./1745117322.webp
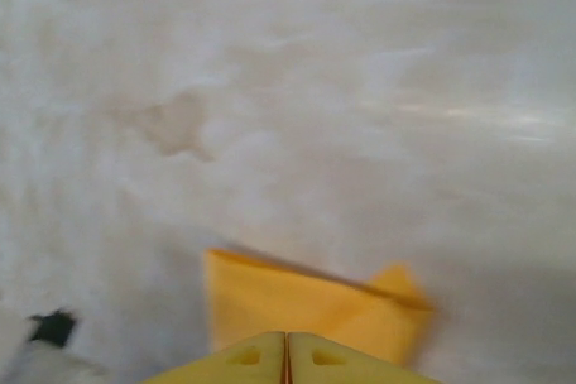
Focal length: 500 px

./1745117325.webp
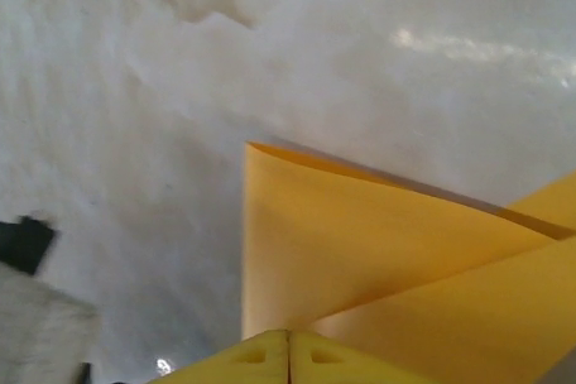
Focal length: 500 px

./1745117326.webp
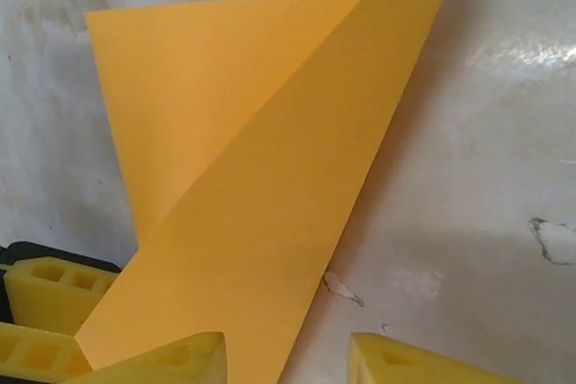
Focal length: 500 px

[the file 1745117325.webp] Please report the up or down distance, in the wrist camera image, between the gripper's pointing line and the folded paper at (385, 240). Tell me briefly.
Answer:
Estimate: 0.5 in up.
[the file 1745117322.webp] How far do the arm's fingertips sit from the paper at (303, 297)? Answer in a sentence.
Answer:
It's 2.2 in.
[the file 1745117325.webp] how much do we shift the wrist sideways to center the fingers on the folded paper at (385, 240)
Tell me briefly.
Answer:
Maybe 0.8 in right.
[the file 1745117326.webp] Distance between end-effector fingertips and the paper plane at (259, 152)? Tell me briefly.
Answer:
Estimated at 1.5 in.
